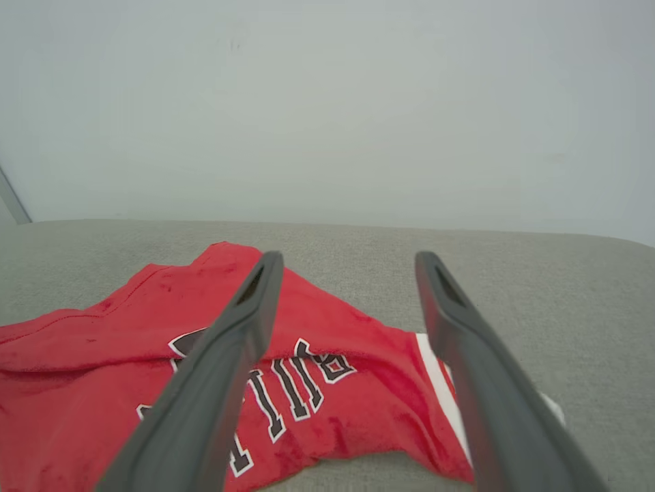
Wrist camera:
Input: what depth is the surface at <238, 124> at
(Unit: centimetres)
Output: 62.0
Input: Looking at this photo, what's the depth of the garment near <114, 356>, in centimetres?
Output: 26.8
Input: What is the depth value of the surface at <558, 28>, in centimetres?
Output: 45.2
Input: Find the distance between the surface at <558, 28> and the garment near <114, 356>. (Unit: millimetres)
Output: 671
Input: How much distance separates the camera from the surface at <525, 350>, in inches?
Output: 10.7
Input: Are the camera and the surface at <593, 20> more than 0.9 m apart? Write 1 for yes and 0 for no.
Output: 0
